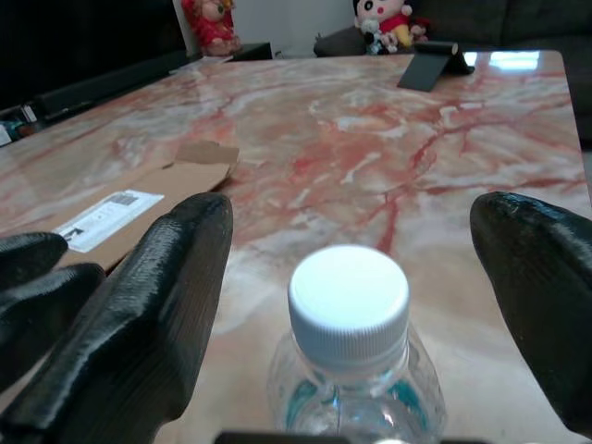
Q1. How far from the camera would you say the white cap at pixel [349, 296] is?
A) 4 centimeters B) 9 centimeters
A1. B

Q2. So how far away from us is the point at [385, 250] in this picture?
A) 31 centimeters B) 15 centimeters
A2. A

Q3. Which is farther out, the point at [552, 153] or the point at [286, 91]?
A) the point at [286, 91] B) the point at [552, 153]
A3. A

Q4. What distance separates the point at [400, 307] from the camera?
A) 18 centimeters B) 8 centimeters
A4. B

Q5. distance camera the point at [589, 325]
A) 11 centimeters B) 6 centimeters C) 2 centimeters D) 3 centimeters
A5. B

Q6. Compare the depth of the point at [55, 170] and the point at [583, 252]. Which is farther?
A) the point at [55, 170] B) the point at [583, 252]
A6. A

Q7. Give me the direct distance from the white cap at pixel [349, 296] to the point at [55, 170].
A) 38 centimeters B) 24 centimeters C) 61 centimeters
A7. C

